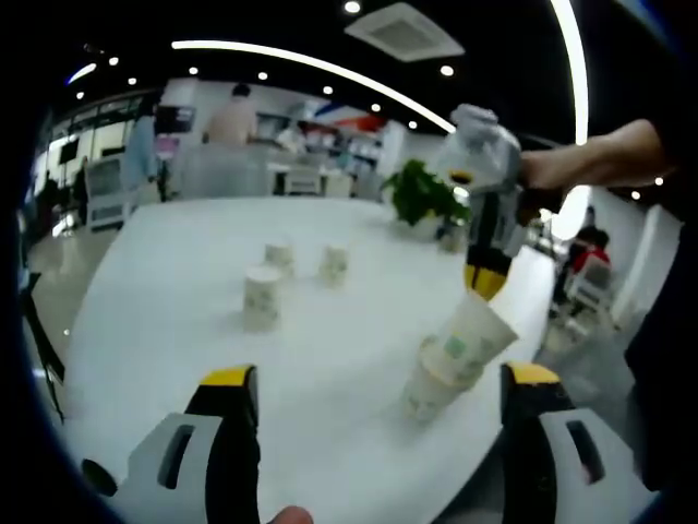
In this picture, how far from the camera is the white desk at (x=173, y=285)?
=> Looks like 12.0 in.
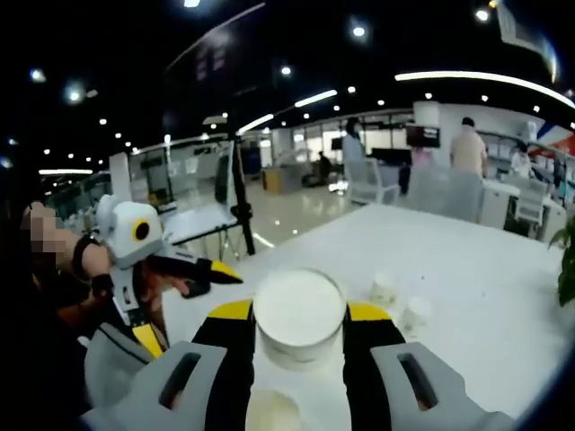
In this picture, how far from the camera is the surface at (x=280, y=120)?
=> Looks like 215.3 in.
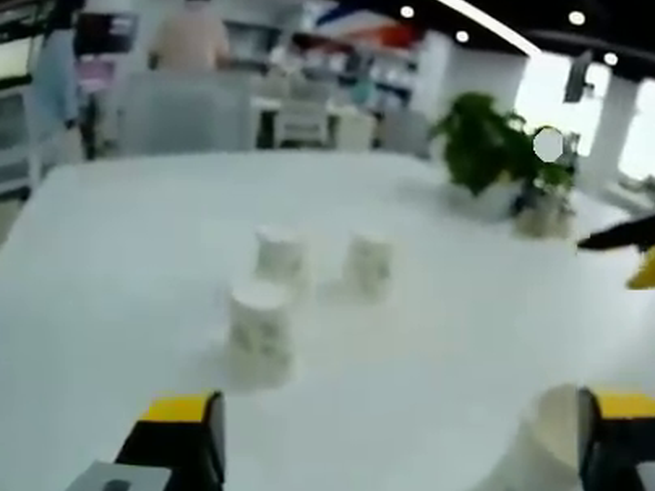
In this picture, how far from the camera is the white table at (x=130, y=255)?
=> Looks like 17.5 in.
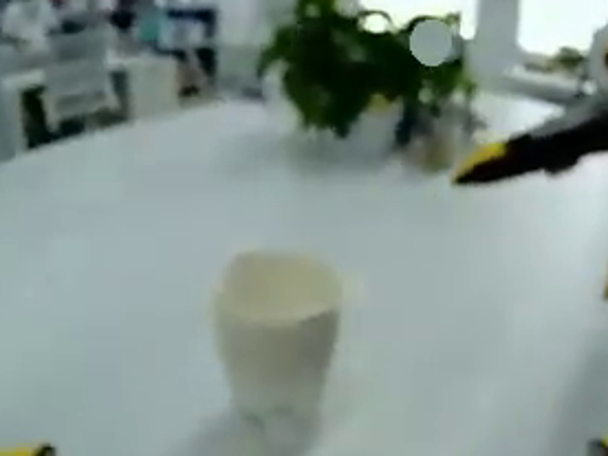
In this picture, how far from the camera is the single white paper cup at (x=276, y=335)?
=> Looks like 9.2 in.
